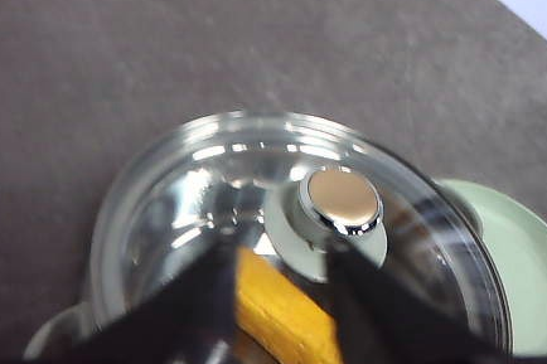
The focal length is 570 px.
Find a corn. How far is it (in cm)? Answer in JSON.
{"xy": [277, 314], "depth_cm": 35.7}
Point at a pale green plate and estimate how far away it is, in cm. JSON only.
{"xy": [546, 284], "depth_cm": 55.6}
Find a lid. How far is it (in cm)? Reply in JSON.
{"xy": [289, 194], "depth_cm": 31.3}
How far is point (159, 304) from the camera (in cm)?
9.4
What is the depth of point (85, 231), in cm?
46.0
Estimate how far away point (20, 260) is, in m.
0.428
